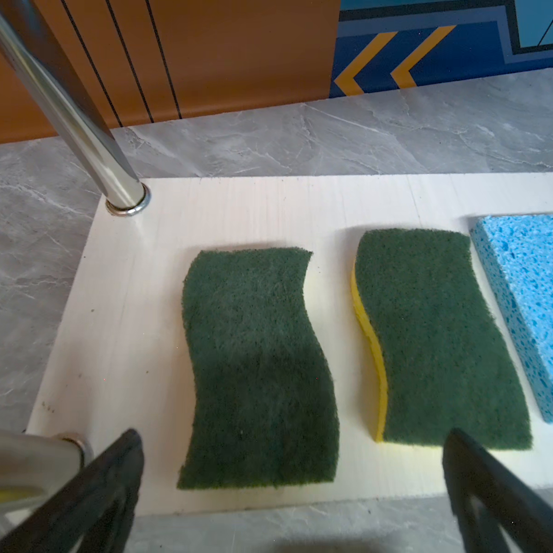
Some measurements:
If the photo were flipped vertically, which side would the dark-green-topped yellow sponge at [445, 367] be on, right or left?
[1] left
[2] right
2
If the dark-green-topped yellow sponge at [445, 367] is tapped gently on its left side as the camera sees it, so it shifts a bit, are the dark-green sponge at [267, 423] and the dark-green-topped yellow sponge at [445, 367] further apart or closer together afterwards?
[1] closer together
[2] further apart
2
